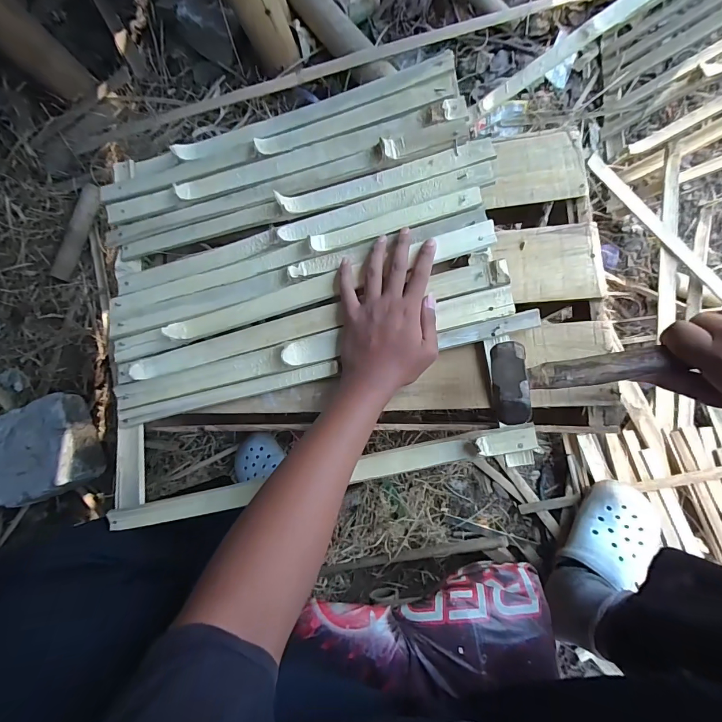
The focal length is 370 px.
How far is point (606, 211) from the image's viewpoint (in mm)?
712

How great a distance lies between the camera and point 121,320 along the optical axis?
0.498 meters

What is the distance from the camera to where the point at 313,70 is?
77.1cm

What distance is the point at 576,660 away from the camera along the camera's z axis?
643 millimetres

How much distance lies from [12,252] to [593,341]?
1.258 m

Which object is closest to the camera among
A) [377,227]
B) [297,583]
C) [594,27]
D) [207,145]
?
[297,583]

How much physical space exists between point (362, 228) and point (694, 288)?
24.05 inches

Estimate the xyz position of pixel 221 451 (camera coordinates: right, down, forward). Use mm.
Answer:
(-304, 197, 815)

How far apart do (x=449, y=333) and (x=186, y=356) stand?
1.058ft

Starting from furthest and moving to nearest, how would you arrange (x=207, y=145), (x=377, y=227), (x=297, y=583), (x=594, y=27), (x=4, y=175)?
(x=4, y=175) > (x=594, y=27) > (x=207, y=145) > (x=377, y=227) > (x=297, y=583)

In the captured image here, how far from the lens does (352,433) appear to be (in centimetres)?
36.6

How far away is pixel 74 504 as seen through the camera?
90.9 centimetres

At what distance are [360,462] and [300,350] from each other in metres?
0.148

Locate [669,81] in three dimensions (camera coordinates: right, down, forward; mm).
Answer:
(560, -509, 659)

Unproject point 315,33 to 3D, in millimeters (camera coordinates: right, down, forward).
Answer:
(-103, -744, 832)

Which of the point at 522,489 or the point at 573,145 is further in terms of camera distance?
the point at 522,489

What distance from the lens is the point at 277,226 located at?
0.464 metres

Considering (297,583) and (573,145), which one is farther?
(573,145)

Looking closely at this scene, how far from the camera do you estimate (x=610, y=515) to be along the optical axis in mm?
600

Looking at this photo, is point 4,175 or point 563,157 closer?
point 563,157

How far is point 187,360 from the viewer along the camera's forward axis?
46.6 centimetres

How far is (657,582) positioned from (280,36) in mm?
1150

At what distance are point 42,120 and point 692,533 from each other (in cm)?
162.2
